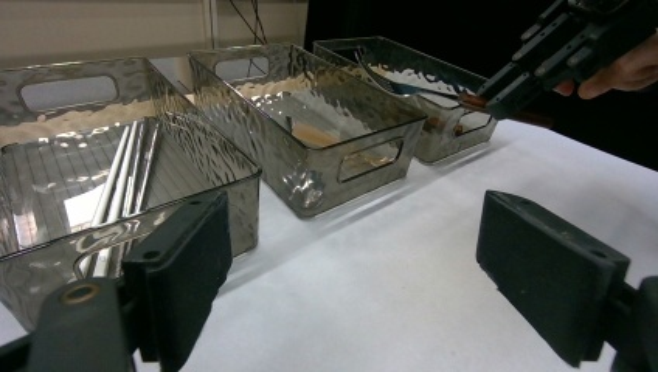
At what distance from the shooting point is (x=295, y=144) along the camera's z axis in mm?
275

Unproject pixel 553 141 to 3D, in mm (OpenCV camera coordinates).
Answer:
(348, -69, 519)

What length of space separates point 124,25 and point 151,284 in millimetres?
1009

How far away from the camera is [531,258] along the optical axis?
0.249ft

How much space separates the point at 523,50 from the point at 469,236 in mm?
173

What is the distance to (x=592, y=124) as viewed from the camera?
77.1 centimetres

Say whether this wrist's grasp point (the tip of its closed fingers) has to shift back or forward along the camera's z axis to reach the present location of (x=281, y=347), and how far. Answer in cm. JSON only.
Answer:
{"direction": "forward", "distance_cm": 10.2}

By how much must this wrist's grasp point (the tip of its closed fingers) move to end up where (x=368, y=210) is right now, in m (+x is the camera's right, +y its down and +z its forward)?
(0.030, 0.016, 0.221)

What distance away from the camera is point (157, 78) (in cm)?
36.3

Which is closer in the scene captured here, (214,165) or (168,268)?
(168,268)

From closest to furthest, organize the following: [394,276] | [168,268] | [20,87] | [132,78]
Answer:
1. [168,268]
2. [394,276]
3. [20,87]
4. [132,78]

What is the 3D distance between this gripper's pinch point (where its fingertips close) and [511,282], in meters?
0.050

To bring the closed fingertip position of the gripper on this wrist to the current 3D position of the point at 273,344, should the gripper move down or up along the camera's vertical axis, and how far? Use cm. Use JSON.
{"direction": "down", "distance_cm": 9.5}

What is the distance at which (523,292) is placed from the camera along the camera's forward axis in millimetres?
79

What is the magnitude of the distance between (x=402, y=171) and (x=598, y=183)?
27.3 centimetres

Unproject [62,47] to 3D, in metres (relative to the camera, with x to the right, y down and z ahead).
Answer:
(-0.633, -0.331, 0.794)

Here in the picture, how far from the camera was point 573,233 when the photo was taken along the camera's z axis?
70mm

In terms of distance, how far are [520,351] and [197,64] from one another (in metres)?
0.416

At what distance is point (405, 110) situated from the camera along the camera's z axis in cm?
36.3

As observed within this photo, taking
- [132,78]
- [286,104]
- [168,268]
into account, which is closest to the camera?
[168,268]

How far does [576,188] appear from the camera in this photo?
417mm

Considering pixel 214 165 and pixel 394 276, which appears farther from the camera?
pixel 214 165

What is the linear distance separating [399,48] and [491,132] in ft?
0.706

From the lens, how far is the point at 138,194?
0.307 meters

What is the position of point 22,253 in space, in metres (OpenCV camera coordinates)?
(-0.147, 0.032, 0.160)

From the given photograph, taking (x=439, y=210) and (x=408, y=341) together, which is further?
(x=439, y=210)

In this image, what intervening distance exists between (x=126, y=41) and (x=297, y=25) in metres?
0.564
